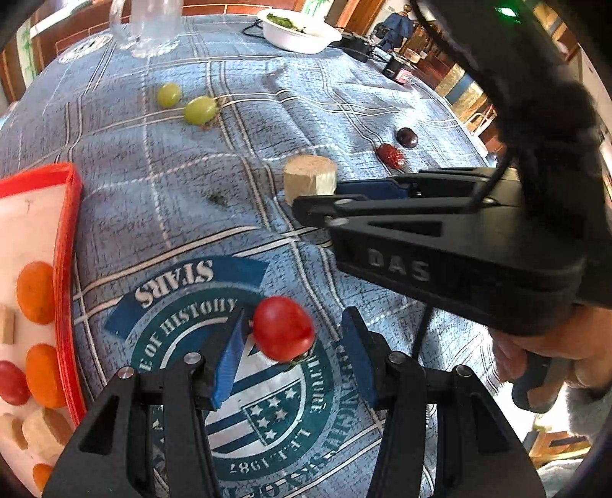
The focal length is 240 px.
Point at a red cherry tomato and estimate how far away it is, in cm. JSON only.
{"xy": [282, 328], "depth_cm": 11.0}
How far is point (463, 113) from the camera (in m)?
1.466
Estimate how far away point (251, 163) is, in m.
0.163
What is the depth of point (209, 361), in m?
0.076
